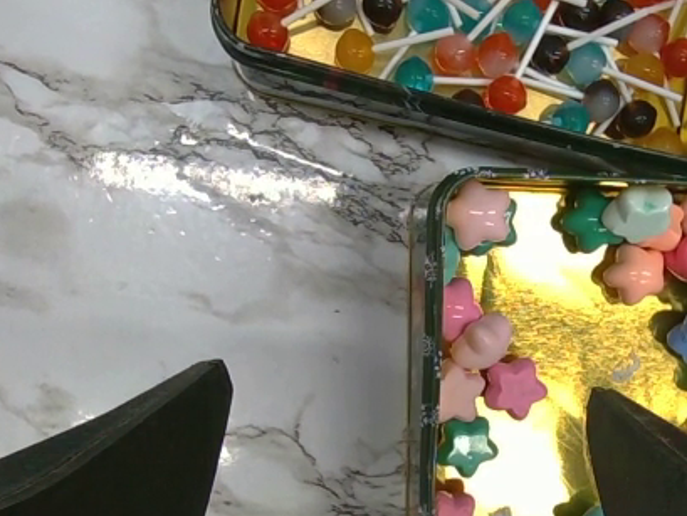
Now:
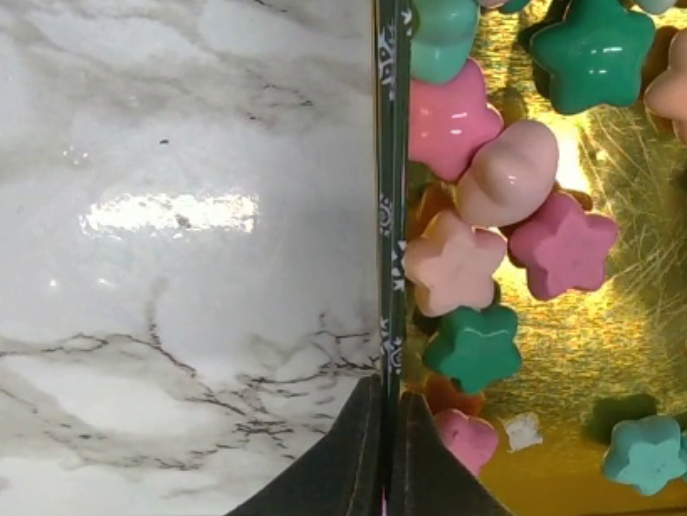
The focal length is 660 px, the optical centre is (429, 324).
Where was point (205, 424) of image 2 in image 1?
[311, 503]
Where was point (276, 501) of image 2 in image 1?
on the gripper
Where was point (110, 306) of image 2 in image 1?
[275, 408]
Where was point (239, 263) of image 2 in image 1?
[361, 388]
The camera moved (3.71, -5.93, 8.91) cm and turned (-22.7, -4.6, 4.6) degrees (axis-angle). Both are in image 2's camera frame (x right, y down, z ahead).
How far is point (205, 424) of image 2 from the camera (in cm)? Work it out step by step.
In image 1: (311, 503)
Lens distortion: small
With the camera's turn undone = (311, 503) rotated by (22.7, 4.6, -4.6) degrees = (372, 243)
Disparity in y = 243 - 424 = -181 px
Pixels from centre = 243 - 324 = -81 px
Depth = (focal length * move down - pixels from centre * move ahead) / disparity = (660 * (-5.93) - (-81) * 8.91) / (-181) = (-3913.8 - (-721.71)) / (-181) = -3192.09 / (-181) = 17.6 cm
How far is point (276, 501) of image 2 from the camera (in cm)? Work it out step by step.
In image 1: it moves with the camera, so can't triangulate
Depth by eye ≈ 8.4 cm
